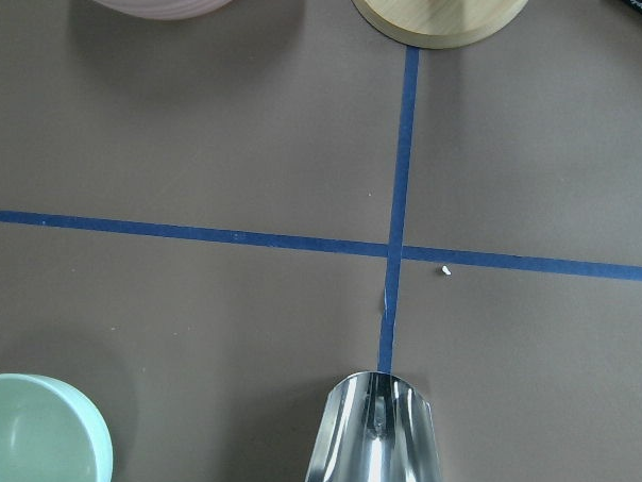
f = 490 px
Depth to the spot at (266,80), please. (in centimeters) 39.0 cm
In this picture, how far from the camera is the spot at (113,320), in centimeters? 39.2 cm
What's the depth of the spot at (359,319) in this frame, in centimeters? 36.8 cm
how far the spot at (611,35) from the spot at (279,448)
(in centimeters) 39.2 cm
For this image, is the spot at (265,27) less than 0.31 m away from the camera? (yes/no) No
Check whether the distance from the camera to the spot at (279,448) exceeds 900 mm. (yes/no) No
